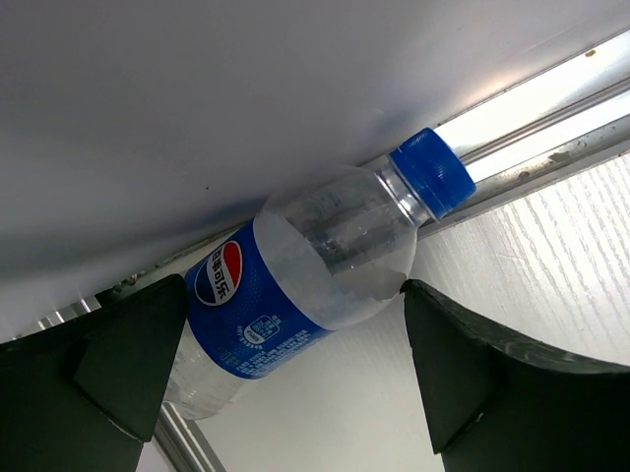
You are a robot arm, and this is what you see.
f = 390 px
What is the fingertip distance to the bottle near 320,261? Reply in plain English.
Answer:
The gap is 2.0 cm.
